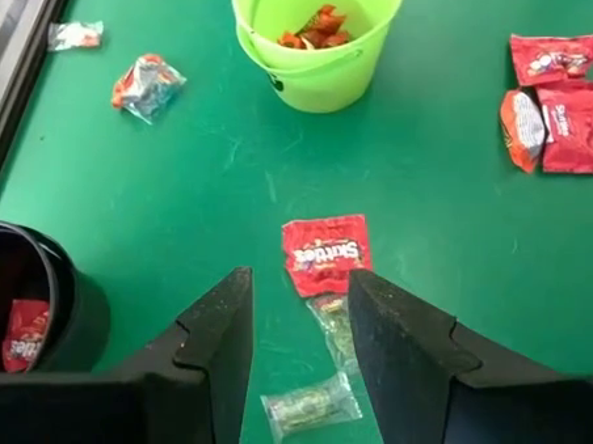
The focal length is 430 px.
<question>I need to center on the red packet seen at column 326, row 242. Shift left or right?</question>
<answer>right</answer>
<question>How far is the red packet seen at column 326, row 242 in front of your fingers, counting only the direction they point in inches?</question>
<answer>about 10.4 inches</answer>
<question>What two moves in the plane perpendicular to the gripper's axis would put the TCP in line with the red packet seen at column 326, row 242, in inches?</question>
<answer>1.8 inches right / 4.2 inches down</answer>
